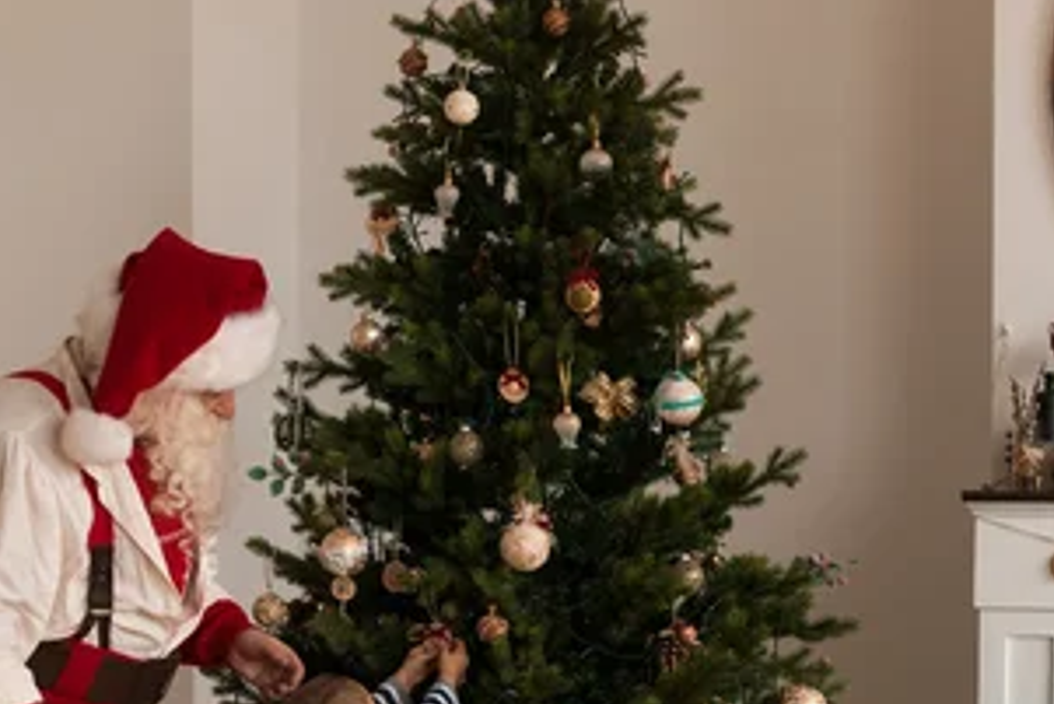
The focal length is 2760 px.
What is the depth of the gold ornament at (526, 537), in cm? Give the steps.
Opposite edges: (526, 500), (526, 574)
True span ≈ 10.8 cm
Apparent span = 574 - 500 = 74 px
Distance from the camera = focal length * true span / apparent span = 2760 * 10.8 / 74 = 402.8 cm
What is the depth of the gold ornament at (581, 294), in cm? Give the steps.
Opposite edges: (584, 263), (584, 325)
True span ≈ 9.1 cm
Apparent span = 325 - 263 = 62 px
Distance from the camera = focal length * true span / apparent span = 2760 * 9.1 / 62 = 405.1 cm
